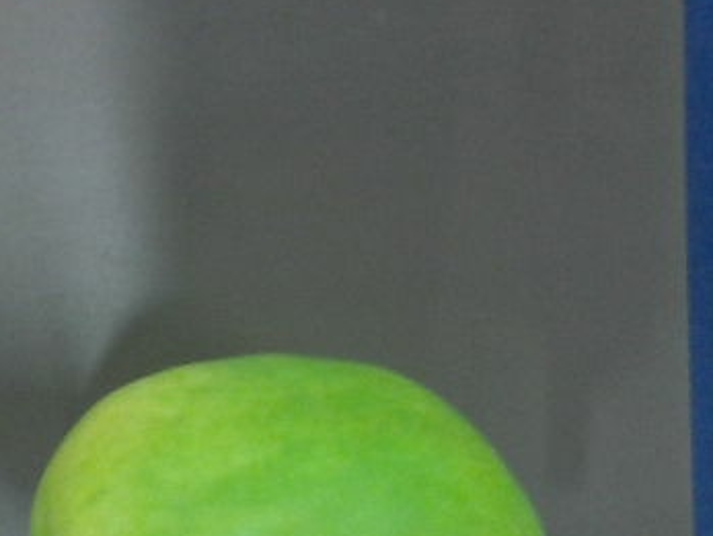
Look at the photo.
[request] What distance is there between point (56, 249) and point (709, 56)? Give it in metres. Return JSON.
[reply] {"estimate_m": 0.125}
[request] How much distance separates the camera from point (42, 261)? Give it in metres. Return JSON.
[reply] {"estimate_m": 0.169}
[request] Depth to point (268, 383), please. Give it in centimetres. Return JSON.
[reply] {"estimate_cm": 15.7}
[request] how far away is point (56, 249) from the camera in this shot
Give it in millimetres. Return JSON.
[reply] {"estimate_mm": 169}
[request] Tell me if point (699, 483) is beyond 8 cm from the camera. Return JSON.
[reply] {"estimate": true}
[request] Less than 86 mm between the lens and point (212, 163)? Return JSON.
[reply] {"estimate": false}
